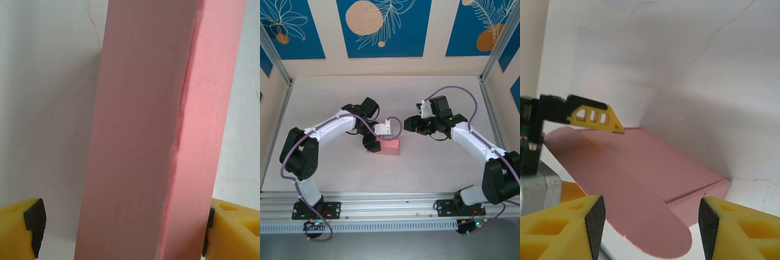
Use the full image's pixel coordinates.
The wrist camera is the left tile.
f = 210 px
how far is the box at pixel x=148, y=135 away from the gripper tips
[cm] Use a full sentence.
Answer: The gap between the jaw tips and the box at pixel x=148, y=135 is about 3.9 cm.
